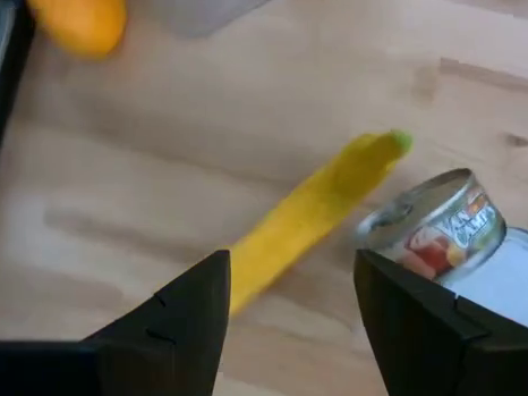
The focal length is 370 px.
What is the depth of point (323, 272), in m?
0.261
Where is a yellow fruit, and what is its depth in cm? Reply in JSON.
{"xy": [79, 15], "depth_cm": 23.3}
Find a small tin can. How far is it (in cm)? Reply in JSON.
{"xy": [436, 230], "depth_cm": 18.0}
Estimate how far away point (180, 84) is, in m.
0.270
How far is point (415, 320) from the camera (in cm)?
7.3
